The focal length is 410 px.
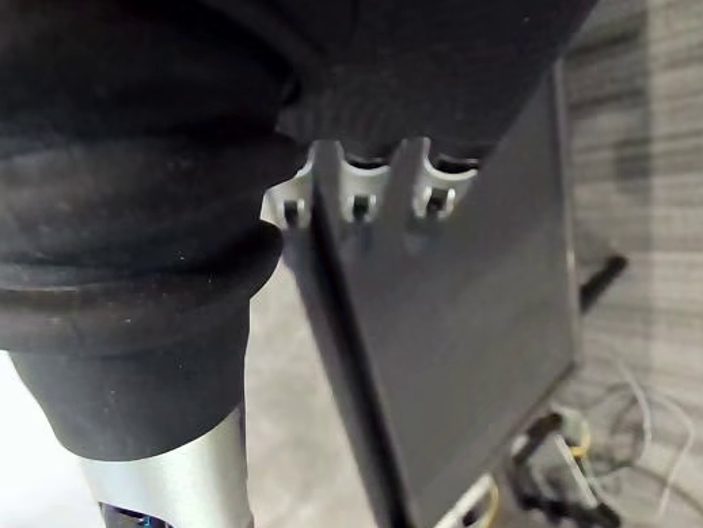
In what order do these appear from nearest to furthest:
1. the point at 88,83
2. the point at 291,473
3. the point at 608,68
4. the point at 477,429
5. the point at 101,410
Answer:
the point at 88,83
the point at 101,410
the point at 291,473
the point at 477,429
the point at 608,68

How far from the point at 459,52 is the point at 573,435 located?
0.996 metres

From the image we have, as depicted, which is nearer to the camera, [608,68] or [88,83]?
[88,83]

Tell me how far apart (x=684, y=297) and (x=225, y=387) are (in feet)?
2.517

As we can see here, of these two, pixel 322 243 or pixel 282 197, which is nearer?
pixel 282 197

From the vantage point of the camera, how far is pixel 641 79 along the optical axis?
0.571 m

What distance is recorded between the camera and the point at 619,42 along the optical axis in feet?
1.872

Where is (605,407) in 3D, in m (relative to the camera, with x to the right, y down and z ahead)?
(0.490, 0.279, 0.807)

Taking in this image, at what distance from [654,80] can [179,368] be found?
697 millimetres

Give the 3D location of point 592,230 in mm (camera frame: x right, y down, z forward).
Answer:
(390, -54, 694)

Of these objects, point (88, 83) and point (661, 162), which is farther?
point (661, 162)

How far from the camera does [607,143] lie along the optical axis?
62.8 centimetres

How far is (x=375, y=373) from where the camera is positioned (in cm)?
28.6

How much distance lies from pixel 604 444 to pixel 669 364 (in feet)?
0.819

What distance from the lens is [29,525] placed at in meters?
0.530

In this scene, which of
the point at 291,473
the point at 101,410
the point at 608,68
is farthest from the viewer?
the point at 608,68

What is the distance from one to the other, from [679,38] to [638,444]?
681 millimetres

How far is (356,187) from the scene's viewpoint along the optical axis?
0.148 m

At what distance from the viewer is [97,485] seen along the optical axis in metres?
0.069

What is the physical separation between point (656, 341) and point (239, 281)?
823mm

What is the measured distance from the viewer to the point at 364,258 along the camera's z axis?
0.887 ft

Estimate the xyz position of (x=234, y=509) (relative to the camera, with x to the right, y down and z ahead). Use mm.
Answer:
(-25, 52, 82)

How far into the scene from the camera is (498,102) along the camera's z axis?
7.3 cm
